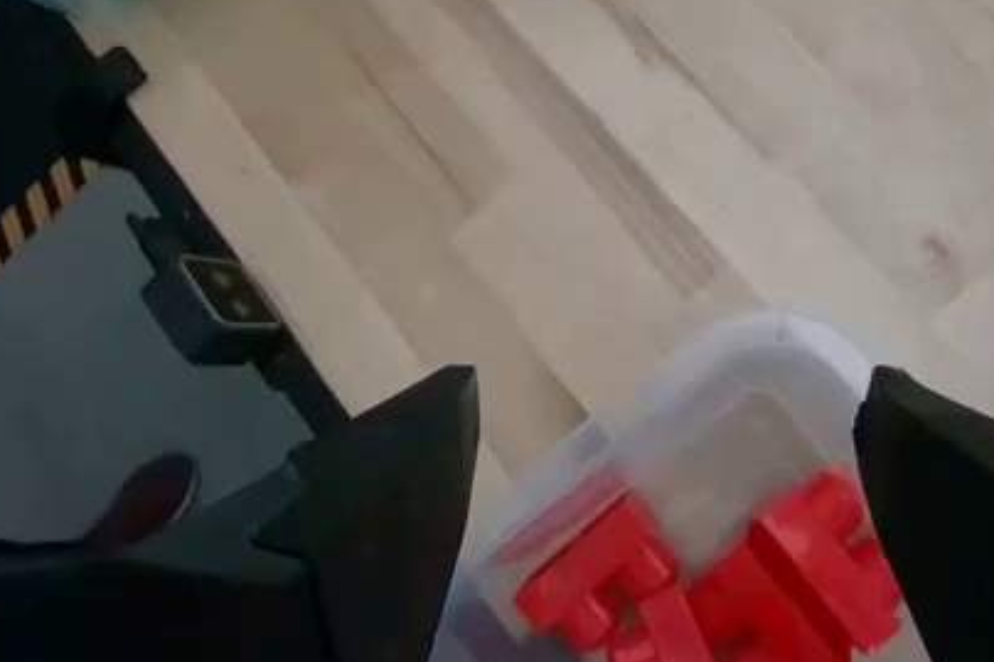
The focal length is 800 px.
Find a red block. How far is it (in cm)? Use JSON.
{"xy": [613, 562], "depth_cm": 32.6}
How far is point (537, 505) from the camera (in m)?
0.370
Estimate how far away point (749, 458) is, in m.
0.356
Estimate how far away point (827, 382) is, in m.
0.355
